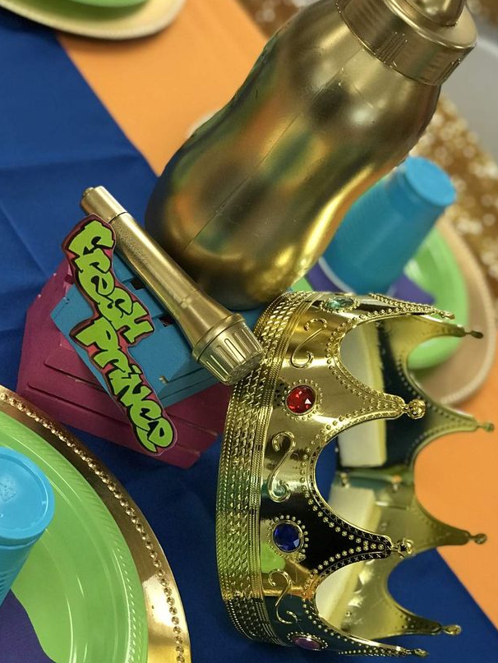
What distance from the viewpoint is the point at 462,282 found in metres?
0.84

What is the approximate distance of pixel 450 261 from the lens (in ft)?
2.76

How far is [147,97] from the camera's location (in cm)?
79

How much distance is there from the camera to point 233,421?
1.53ft

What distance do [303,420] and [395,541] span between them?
8 centimetres

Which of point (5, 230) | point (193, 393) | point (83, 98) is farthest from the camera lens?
point (83, 98)

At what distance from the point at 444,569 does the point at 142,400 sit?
0.31 metres

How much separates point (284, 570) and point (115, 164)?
0.41 m

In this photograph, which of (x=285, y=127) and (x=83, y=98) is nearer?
(x=285, y=127)

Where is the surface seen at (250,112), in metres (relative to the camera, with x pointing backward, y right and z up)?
(-0.46, 0.00, 0.12)

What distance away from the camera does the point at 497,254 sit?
1650 millimetres

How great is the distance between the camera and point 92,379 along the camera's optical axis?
0.51 m

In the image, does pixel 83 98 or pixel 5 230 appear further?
pixel 83 98

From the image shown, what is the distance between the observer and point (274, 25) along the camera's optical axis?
1744mm

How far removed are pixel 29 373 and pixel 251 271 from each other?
0.15m

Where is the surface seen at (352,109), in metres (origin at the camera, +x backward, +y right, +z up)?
(-0.43, 0.05, 0.12)

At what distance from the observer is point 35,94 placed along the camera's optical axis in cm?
72

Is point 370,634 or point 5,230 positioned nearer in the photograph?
point 370,634

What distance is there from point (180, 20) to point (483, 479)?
0.56 m

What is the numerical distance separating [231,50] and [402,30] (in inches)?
20.1

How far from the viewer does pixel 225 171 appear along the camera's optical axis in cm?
47

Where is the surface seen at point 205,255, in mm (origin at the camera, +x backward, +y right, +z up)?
(-495, -27, 46)

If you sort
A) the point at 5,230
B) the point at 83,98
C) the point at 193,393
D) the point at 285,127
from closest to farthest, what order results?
the point at 285,127 → the point at 193,393 → the point at 5,230 → the point at 83,98
